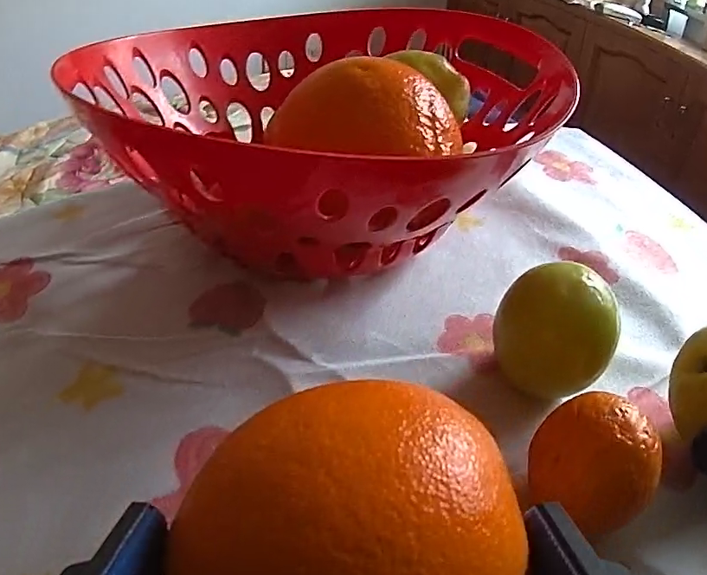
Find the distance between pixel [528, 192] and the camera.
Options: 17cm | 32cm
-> 32cm
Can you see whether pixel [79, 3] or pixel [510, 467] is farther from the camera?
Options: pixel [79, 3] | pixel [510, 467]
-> pixel [79, 3]
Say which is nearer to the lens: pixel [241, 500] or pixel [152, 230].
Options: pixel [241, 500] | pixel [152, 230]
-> pixel [241, 500]
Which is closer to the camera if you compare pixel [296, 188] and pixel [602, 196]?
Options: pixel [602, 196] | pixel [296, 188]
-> pixel [296, 188]
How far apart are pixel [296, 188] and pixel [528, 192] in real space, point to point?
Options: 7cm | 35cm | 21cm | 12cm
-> 21cm
